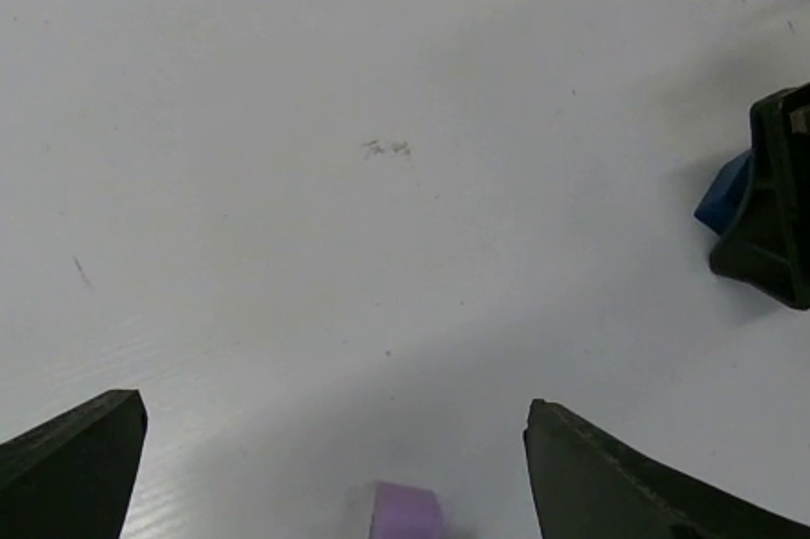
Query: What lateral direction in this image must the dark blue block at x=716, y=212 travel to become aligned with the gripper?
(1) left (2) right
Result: (1)
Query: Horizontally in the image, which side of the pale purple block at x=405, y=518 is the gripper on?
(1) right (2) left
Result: (2)
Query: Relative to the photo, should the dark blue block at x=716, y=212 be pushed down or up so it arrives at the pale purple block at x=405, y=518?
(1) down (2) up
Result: (1)
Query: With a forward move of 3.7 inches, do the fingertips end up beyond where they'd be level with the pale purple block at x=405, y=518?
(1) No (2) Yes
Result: (2)
